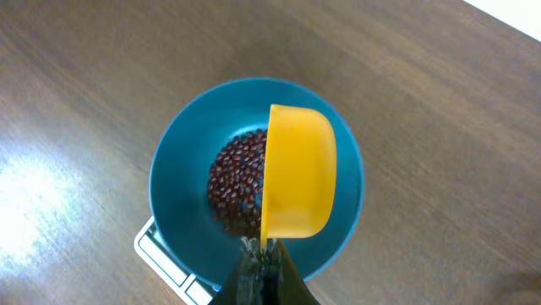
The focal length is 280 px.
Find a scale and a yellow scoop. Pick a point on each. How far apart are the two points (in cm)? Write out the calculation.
Scale: at (194, 291), depth ≈ 27.9 cm
Yellow scoop: at (299, 178), depth ≈ 9.3 cm
Difference in the image plane ≈ 15.9 cm
Depth difference = 27.9 − 9.3 = 18.6 cm
Total distance = √(difference in the image plane² + depth difference²) = √(15.9² + 18.6²) = 24.5 cm
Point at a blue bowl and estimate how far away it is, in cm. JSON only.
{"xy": [226, 113], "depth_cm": 26.0}
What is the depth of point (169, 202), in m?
0.23
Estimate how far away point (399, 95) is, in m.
0.33
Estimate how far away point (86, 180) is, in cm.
33.5
